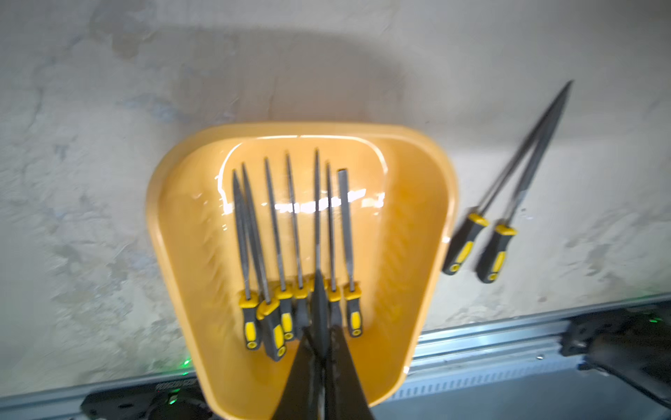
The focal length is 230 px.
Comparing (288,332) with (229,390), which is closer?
(229,390)

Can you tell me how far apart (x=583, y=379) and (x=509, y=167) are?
1.538 ft

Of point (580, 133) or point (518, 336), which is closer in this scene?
point (580, 133)

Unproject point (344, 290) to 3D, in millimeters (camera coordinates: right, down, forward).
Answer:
(17, 80, 234)

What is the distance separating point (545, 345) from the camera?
34.8 cm

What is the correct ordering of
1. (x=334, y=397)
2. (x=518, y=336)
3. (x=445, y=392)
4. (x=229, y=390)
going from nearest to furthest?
(x=334, y=397), (x=229, y=390), (x=518, y=336), (x=445, y=392)

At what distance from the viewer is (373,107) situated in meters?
0.169

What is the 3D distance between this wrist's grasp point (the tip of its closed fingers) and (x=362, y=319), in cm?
17.0

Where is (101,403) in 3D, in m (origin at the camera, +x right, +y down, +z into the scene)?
(-0.244, 0.201, 0.253)

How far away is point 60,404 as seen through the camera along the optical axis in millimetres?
260

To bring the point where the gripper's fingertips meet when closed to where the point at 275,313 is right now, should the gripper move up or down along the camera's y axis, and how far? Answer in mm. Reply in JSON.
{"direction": "down", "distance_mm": 43}

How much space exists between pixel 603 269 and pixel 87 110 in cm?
53.8

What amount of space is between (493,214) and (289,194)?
7.80 inches

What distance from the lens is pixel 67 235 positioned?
0.178 m

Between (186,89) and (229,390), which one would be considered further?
(229,390)

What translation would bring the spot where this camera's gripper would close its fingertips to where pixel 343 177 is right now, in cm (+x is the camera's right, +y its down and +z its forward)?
(1.3, -7.1, 9.0)

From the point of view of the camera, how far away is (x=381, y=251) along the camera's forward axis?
0.713 feet

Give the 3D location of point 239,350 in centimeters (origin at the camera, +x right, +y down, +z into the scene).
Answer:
(-8.5, 13.3, 22.9)

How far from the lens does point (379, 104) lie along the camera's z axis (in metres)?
0.169

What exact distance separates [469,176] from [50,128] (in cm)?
30.7

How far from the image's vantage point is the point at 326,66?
15.4 centimetres

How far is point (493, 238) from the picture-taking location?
0.772 feet

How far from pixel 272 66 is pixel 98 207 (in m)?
0.160

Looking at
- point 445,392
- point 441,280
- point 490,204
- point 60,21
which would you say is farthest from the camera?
point 445,392

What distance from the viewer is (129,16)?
0.131 metres

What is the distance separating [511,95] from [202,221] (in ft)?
0.808

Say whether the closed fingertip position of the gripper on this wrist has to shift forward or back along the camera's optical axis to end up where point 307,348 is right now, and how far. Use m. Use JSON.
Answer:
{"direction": "back", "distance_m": 0.020}
